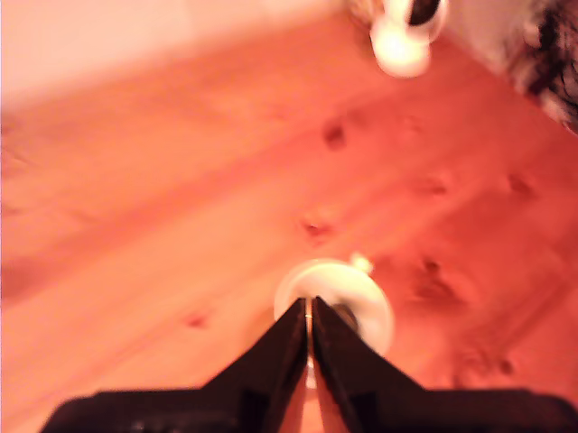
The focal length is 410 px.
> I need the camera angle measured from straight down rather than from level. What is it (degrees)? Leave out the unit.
34
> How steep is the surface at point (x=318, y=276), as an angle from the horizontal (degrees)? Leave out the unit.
78
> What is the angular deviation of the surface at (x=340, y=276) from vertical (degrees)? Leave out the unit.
10
